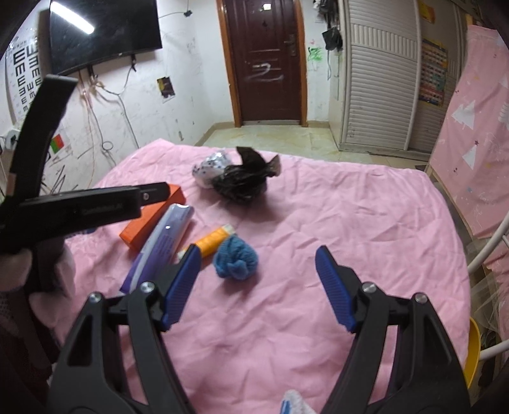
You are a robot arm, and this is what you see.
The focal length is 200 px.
(1) Robot gripper fingers open to 2 cm: is the blue knitted ball narrow enough to fit between them? Reply YES or NO.
Solution: NO.
(2) Taking the blue knitted ball as the fixed target, in which direction, right or left, must the box at pixel (136,231) travel within the frame?
Solution: Right.
